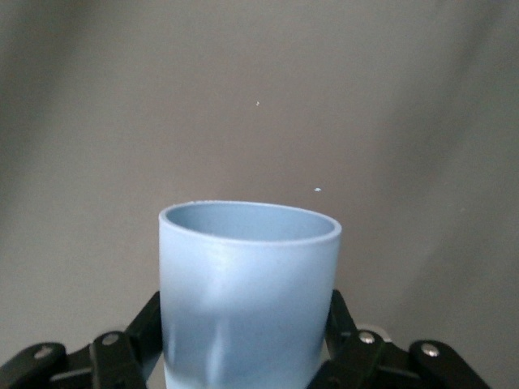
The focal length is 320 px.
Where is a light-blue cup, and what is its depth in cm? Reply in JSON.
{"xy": [247, 267], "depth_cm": 10.3}
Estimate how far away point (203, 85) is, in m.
0.479
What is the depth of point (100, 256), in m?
0.538
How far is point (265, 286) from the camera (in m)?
0.105
